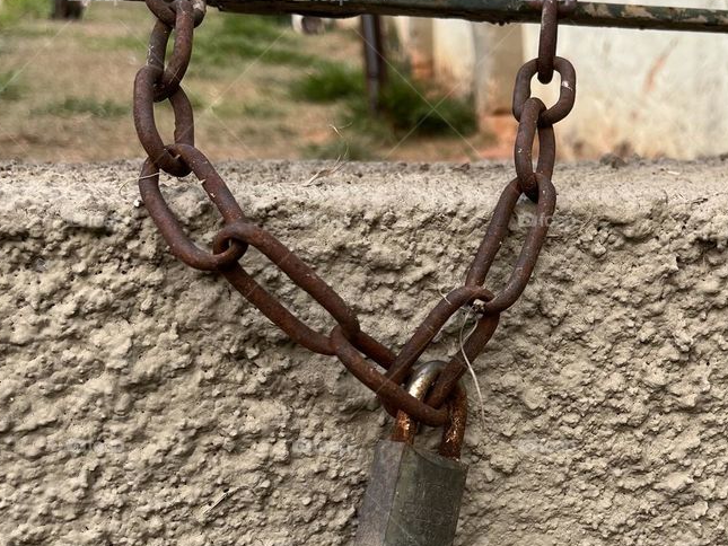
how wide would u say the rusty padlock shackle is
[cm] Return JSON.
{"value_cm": 3.3}
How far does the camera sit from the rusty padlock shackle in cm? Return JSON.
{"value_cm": 65.8}
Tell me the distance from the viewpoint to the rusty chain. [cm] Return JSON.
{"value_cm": 59.9}
